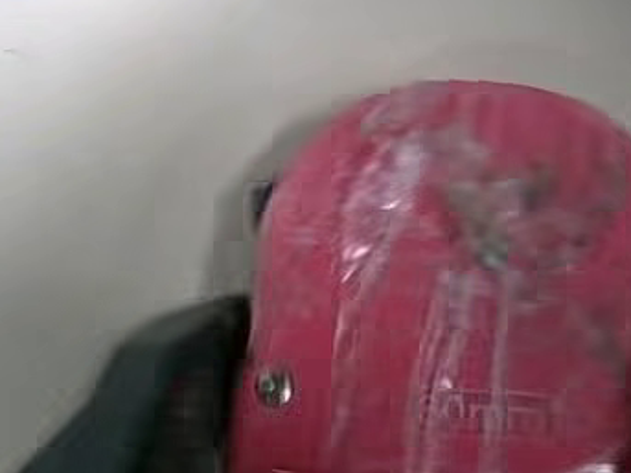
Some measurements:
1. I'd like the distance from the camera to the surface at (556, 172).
8.8 cm.
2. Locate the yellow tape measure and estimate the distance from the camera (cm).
I can't spot any yellow tape measure.
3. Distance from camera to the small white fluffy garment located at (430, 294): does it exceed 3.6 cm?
There isn't a small white fluffy garment in this view.
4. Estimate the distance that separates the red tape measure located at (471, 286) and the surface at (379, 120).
roughly 2.6 cm
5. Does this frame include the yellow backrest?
nope
